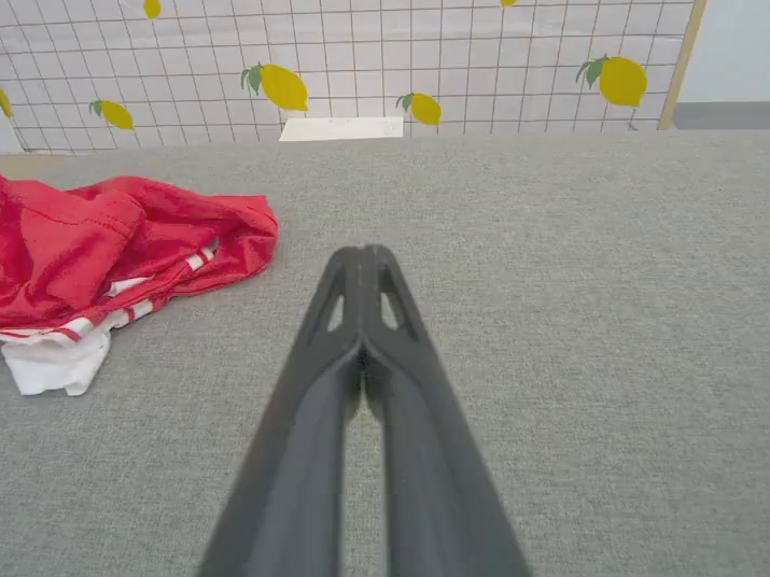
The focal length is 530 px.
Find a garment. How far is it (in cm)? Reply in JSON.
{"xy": [55, 261], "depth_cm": 26.2}
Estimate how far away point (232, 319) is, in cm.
28.5
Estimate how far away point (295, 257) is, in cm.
32.3
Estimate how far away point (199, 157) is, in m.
0.458
